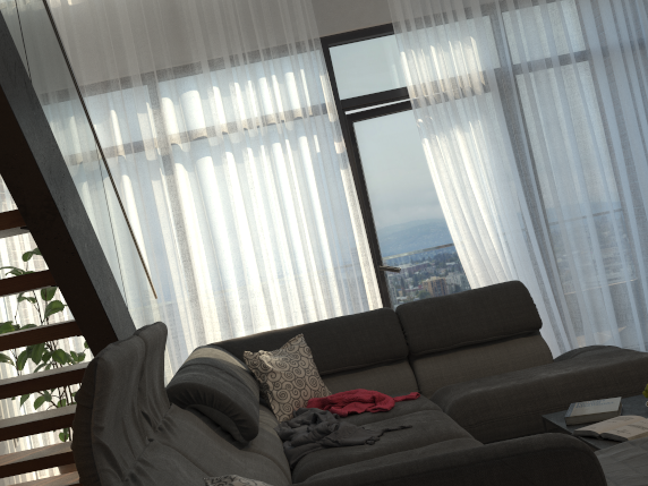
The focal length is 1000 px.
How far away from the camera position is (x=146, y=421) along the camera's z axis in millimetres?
2783

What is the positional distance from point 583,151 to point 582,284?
865mm

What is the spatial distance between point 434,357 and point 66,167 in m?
2.43

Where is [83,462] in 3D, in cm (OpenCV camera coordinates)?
(-50, 46, 208)

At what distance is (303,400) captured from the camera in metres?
4.50

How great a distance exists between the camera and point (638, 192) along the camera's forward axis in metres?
6.64

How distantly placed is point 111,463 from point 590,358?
9.29 ft

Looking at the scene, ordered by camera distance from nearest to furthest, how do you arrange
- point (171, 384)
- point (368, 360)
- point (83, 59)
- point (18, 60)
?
point (18, 60)
point (171, 384)
point (368, 360)
point (83, 59)

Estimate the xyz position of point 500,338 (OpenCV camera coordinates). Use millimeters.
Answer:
(830, 448, 4839)

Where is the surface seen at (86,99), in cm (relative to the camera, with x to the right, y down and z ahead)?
(-155, -94, 647)

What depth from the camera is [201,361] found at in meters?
4.10

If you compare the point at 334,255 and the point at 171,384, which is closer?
the point at 171,384

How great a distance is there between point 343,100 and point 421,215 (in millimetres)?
960

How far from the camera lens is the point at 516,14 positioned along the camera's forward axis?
653cm

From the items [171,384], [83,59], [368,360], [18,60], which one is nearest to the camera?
[18,60]

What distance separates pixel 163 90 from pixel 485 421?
344 centimetres

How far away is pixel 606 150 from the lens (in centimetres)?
666

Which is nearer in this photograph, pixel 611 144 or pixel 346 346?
pixel 346 346

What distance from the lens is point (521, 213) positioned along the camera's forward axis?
650 centimetres

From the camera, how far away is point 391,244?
6.95 meters

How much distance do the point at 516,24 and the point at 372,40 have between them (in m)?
0.95

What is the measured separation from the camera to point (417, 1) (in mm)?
6494

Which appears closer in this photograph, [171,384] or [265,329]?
[171,384]
